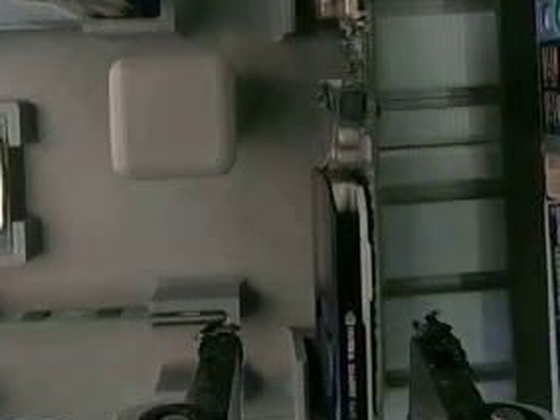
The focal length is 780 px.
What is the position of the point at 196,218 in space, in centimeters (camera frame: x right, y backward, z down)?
(-3.5, -32.8, 0.3)

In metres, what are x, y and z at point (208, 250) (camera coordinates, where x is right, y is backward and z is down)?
(-0.030, -0.330, 0.016)

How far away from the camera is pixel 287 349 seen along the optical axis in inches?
13.25

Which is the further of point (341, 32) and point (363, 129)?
point (341, 32)

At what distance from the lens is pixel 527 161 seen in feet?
1.019

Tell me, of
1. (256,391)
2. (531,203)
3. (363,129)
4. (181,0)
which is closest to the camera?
(363,129)

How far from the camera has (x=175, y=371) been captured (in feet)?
1.086

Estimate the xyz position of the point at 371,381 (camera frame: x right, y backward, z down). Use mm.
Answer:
(30, -260, 55)

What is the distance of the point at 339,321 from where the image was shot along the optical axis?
10.03 inches

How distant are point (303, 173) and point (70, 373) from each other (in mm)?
128

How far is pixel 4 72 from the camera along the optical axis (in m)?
0.314

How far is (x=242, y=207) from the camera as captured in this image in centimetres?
32.8

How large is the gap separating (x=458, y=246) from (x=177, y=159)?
0.607ft

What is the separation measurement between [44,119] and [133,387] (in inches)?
4.60

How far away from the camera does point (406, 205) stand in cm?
33.3

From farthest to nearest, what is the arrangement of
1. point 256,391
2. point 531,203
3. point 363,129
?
point 256,391
point 531,203
point 363,129

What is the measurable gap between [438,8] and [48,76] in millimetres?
164

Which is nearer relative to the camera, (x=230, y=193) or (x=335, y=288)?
(x=335, y=288)

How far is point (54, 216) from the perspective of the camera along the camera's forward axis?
324 mm

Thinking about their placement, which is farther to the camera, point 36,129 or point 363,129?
point 36,129

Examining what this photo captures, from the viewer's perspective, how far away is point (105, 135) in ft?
1.048

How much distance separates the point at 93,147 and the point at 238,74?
0.066 metres

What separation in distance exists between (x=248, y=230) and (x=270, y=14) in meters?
0.090
